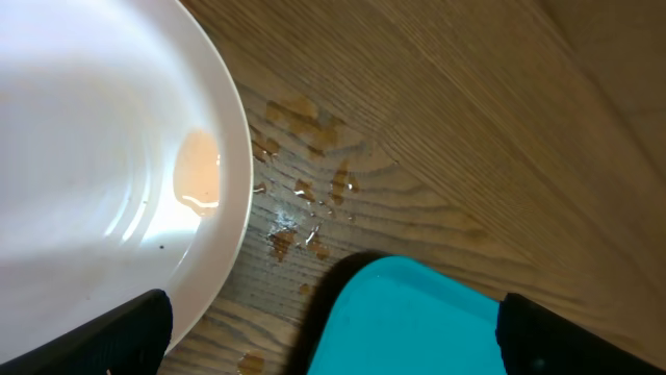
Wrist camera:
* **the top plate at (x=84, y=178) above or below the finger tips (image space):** above
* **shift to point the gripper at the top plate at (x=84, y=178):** 10.7 centimeters left, 1.3 centimeters up
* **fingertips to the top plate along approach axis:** 6.0 centimeters
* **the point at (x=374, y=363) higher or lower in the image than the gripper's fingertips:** lower
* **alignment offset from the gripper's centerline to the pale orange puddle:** 6.5 centimeters left, 0.8 centimeters up
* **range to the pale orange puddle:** 16.3 centimeters
